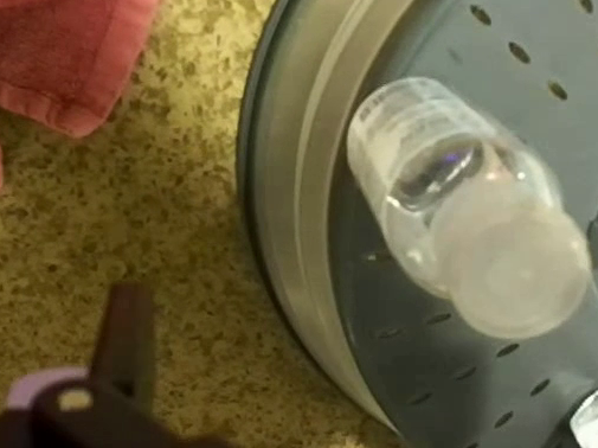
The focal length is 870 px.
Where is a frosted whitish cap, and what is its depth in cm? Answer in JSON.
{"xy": [507, 242], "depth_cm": 14.5}
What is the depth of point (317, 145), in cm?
26.2
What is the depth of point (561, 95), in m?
0.23
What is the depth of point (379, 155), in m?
0.19
